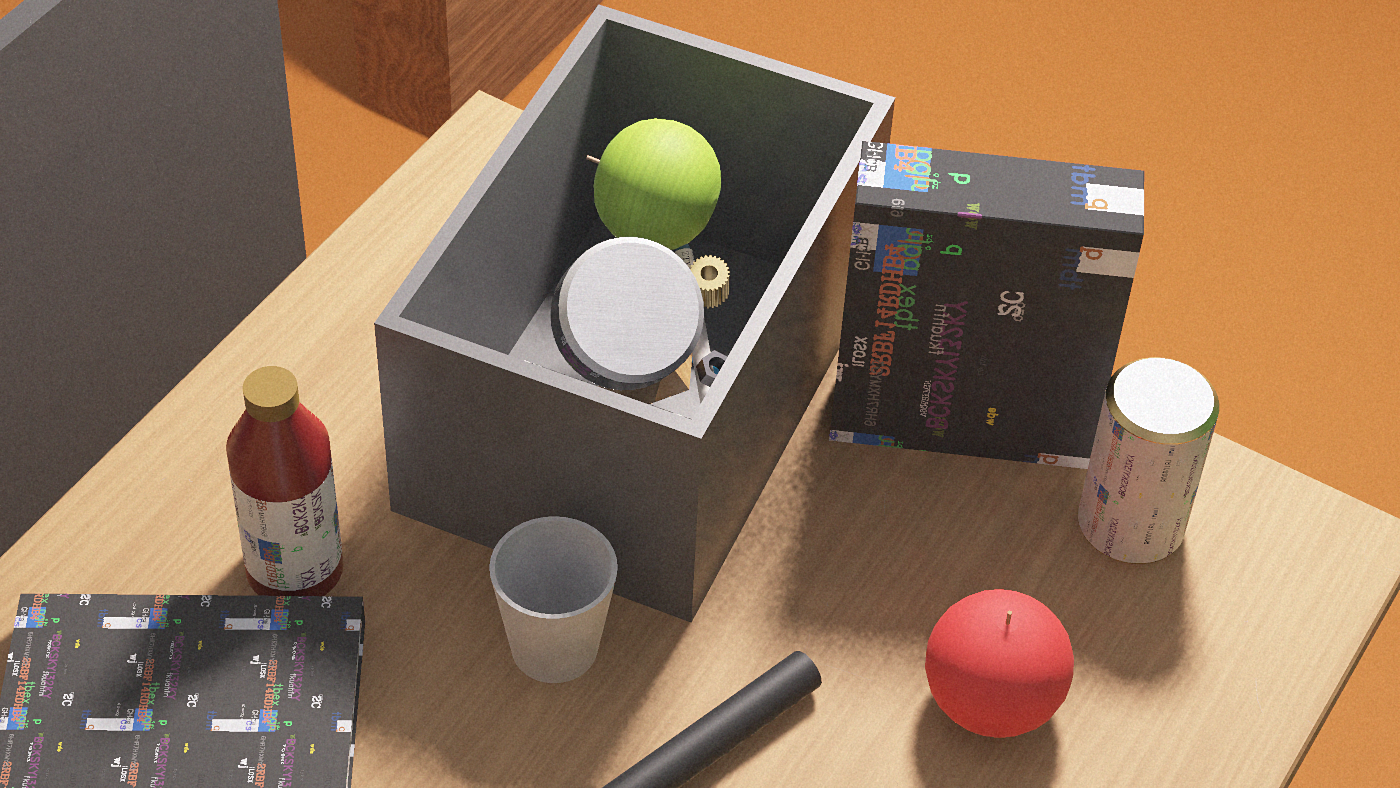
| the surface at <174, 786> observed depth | 1.45 m |
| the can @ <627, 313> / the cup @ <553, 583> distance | 0.17 m |
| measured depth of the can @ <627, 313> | 1.50 m |
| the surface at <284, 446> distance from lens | 1.47 m |
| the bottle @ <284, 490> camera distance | 1.48 m |
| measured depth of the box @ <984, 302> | 1.55 m |
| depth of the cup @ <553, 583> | 1.54 m |
